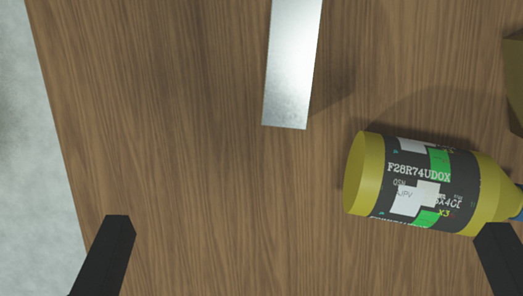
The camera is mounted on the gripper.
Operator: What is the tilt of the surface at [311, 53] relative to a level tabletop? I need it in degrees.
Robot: 0 degrees
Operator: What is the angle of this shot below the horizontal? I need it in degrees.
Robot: 71 degrees
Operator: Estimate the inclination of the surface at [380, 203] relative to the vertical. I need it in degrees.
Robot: 75 degrees
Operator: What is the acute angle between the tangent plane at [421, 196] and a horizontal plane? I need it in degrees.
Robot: 6 degrees
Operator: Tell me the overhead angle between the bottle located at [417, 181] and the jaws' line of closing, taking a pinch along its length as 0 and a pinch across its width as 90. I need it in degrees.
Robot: 9 degrees
